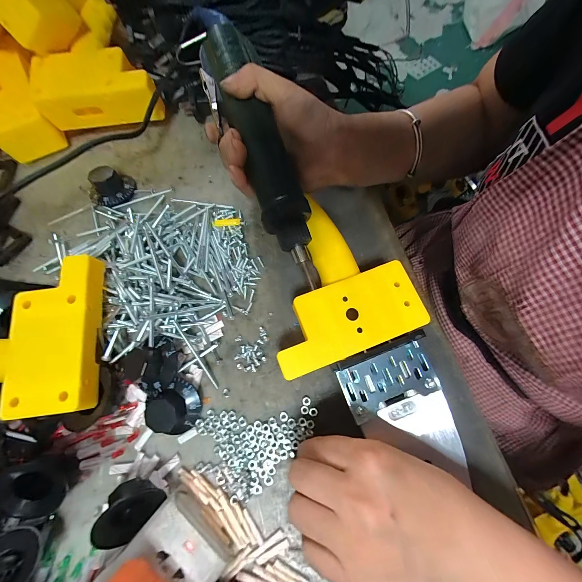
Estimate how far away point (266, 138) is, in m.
0.214
